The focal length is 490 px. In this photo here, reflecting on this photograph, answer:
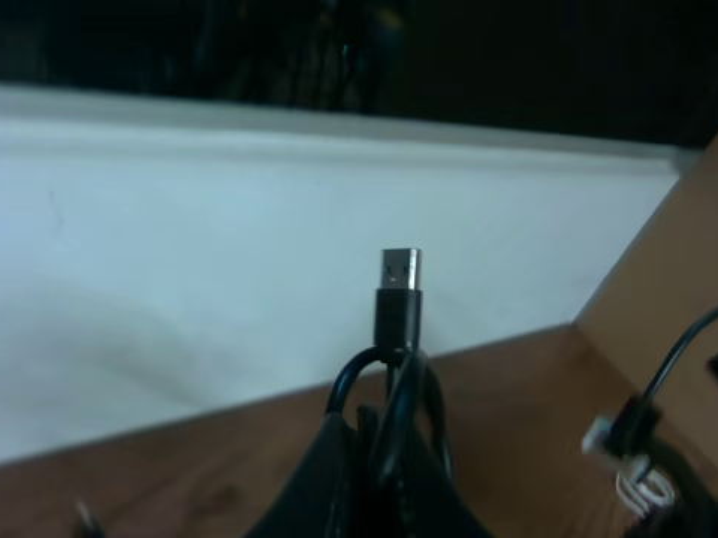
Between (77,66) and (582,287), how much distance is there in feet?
2.866

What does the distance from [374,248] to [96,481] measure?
386 millimetres

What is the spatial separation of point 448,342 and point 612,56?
47.3cm

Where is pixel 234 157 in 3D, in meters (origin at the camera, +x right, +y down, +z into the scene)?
(-0.101, -0.091, 0.399)

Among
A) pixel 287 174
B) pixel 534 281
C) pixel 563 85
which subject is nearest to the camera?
pixel 287 174

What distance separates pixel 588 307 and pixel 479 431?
0.425 m

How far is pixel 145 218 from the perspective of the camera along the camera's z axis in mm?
397

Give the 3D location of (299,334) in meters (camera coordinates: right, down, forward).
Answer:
(-0.072, 0.079, 0.597)

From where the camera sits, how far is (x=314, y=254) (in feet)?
1.698

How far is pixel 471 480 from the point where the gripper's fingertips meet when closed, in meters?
0.620

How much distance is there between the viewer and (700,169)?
0.779 meters

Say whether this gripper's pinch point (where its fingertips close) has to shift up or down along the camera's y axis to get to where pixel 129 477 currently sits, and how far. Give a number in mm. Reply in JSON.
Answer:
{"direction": "down", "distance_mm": 191}

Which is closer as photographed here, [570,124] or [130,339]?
[130,339]

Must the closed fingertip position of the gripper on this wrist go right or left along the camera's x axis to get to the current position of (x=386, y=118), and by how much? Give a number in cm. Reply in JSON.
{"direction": "right", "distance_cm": 2.7}

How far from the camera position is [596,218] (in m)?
0.764

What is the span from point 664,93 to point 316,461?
820mm

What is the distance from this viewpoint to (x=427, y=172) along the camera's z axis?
0.515 metres

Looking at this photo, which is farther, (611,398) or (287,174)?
(611,398)

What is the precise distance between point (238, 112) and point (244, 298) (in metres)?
0.194

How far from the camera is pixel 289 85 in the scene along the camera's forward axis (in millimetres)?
422

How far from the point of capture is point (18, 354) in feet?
1.395

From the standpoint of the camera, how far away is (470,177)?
21.75 inches

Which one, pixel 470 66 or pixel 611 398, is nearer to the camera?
pixel 470 66

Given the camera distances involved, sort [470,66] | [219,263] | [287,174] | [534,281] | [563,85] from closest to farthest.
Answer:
[287,174] → [219,263] → [470,66] → [563,85] → [534,281]

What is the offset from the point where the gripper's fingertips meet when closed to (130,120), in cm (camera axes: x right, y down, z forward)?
(-16.4, -14.0, 25.4)

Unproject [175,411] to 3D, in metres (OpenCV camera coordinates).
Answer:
(-0.218, 0.170, 0.582)

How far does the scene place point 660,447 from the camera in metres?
0.308
